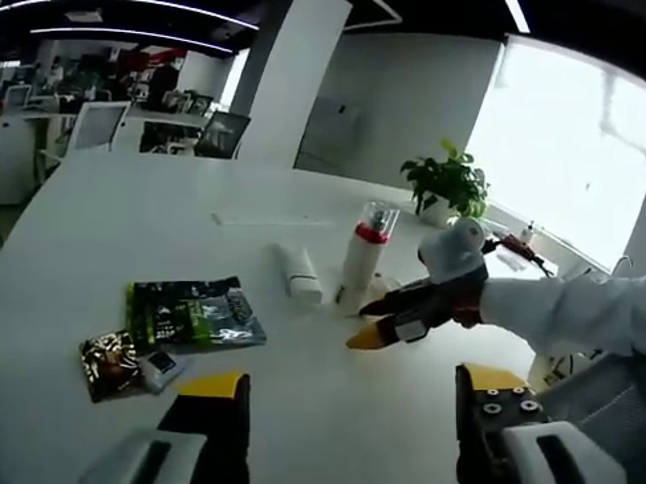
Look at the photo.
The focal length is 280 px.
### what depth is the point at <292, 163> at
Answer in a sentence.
The camera depth at the point at <292, 163> is 327.2 cm.

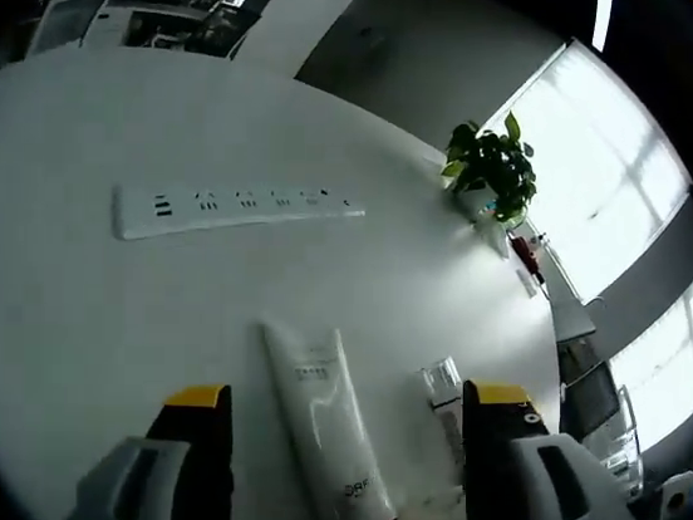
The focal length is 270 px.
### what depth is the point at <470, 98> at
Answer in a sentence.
The camera depth at the point at <470, 98> is 194.0 cm.

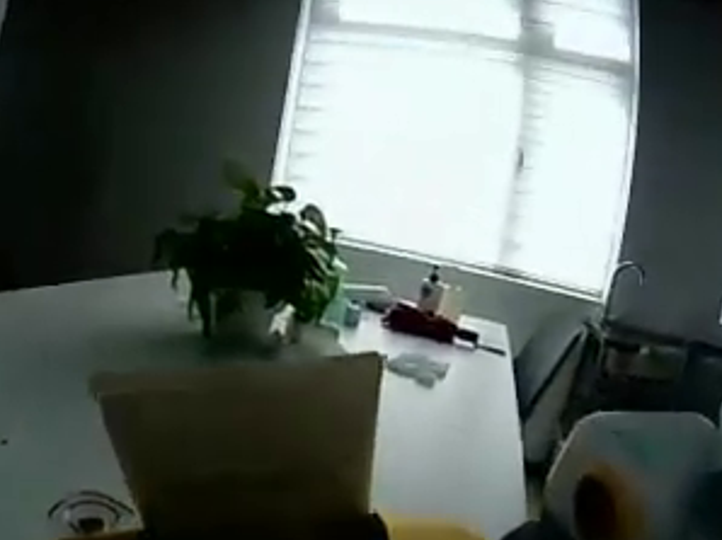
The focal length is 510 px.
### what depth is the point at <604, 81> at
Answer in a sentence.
The camera depth at the point at <604, 81> is 222.6 cm.

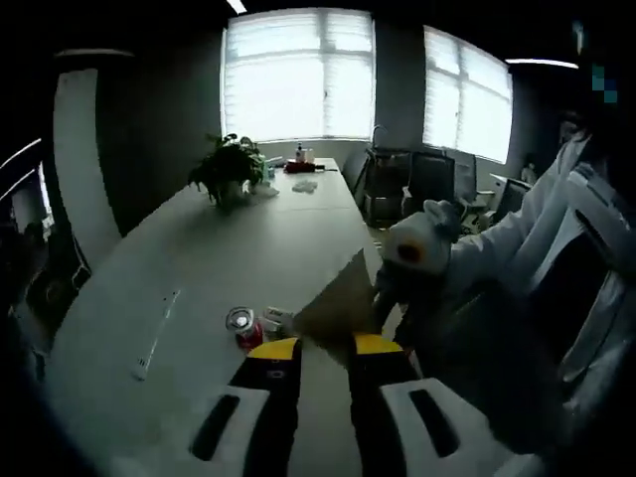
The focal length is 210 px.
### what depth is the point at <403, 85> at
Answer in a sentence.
The camera depth at the point at <403, 85> is 181.2 cm.

